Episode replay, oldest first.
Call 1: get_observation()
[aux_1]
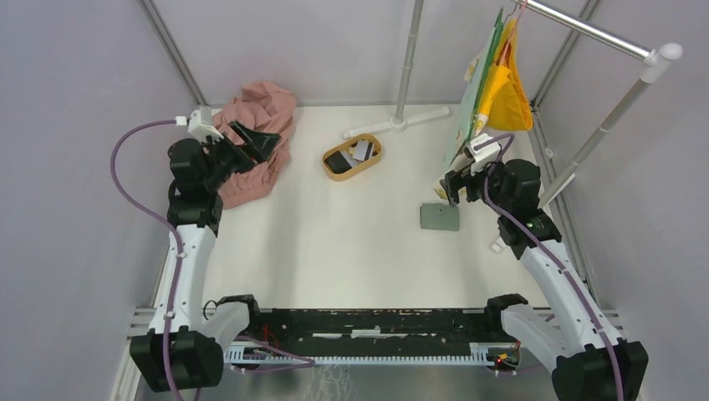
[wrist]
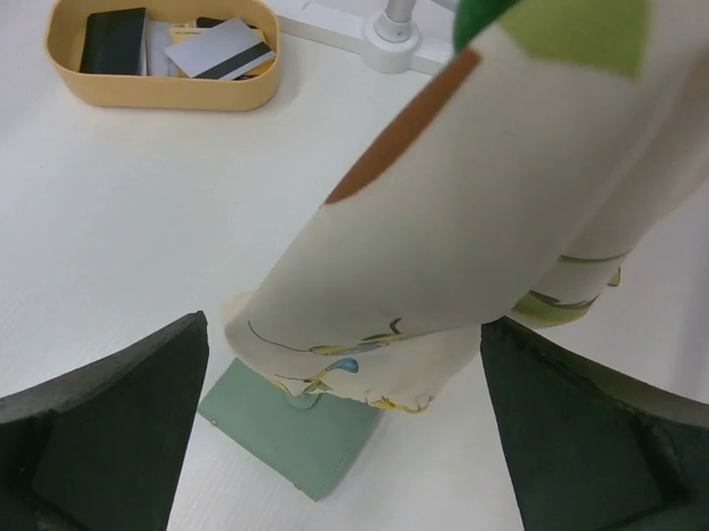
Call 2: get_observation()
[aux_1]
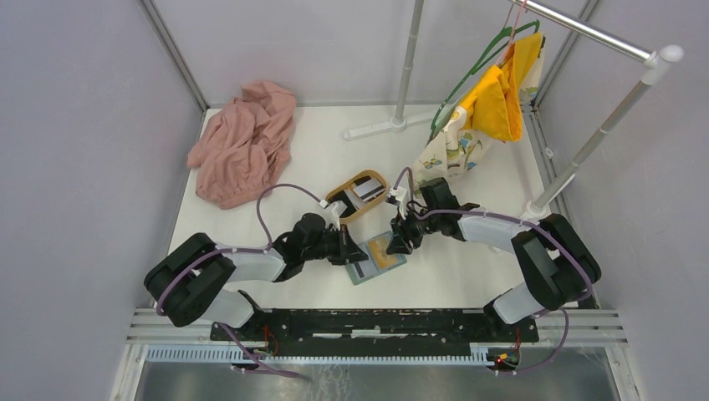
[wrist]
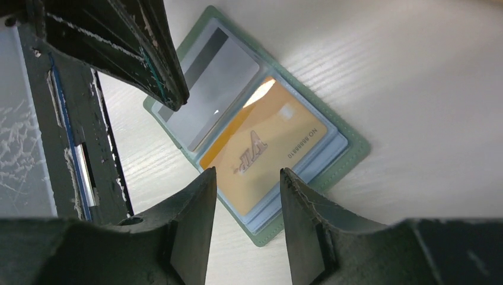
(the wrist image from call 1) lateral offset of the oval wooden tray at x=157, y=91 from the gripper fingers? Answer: 6.2 inches to the left.
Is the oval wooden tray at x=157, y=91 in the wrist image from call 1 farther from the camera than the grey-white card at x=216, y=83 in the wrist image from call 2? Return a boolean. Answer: True
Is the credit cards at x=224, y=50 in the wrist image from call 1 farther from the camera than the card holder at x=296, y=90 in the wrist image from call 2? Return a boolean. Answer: True
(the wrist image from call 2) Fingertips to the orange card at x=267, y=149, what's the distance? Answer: 1.2 inches.
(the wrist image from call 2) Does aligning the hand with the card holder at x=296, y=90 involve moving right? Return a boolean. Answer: True
